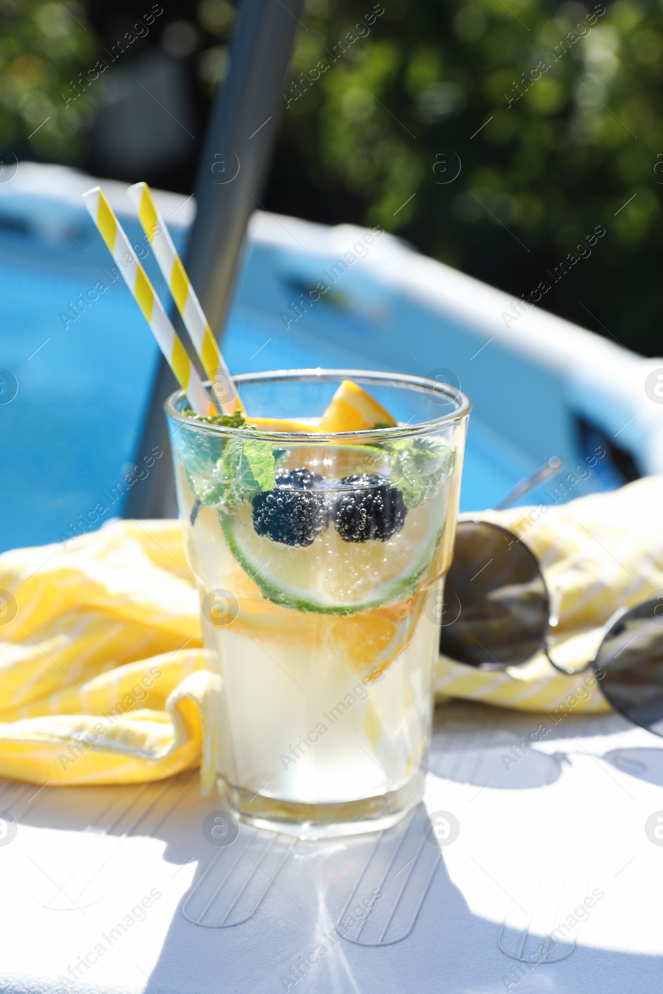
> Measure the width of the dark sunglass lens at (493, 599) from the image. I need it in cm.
4.8 cm.
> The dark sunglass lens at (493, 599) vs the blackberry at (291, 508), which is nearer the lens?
The blackberry.
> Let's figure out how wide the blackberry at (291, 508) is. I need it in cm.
1.8 cm.
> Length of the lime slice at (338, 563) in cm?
5.2 cm.
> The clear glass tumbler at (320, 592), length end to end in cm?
12.6 cm.
